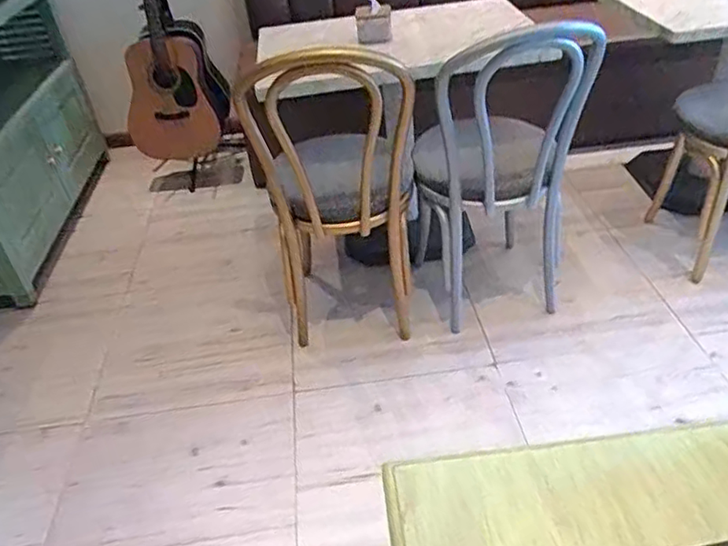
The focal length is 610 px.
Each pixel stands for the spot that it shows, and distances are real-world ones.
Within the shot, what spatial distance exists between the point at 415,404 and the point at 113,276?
1239 mm

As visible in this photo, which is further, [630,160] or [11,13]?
[630,160]

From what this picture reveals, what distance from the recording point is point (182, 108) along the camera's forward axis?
2.488m

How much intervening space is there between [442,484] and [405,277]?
3.565 feet

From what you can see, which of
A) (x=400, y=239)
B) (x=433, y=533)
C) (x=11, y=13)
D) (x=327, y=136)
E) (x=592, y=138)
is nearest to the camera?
(x=433, y=533)

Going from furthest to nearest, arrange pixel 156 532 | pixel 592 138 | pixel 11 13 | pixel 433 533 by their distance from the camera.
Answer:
pixel 592 138, pixel 11 13, pixel 156 532, pixel 433 533

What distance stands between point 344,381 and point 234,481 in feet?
1.348

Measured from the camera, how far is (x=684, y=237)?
2.204m

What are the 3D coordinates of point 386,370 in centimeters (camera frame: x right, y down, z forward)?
(6.7, 28.6, 177.9)

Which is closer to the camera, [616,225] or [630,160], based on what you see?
[616,225]

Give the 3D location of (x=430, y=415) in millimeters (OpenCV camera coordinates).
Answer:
(178, 383, 1644)

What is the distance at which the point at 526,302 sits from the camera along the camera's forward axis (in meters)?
1.918

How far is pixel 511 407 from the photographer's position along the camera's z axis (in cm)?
162.9

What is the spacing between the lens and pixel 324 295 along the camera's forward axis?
6.723 ft

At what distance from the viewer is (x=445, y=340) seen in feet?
6.033

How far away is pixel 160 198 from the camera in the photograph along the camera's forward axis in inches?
104.64

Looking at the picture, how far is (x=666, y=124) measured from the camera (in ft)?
8.234

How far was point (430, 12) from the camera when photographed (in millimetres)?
1971

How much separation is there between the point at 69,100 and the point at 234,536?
67.27 inches

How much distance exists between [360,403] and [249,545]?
0.471m

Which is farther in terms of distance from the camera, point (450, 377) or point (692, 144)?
point (692, 144)

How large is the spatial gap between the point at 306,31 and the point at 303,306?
0.956 metres

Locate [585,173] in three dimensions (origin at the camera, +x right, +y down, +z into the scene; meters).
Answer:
(0.980, -0.439, 2.687)
